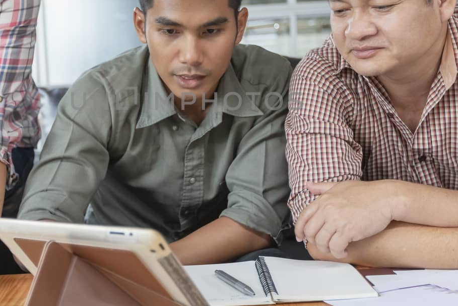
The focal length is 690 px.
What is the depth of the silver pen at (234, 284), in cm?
93.9
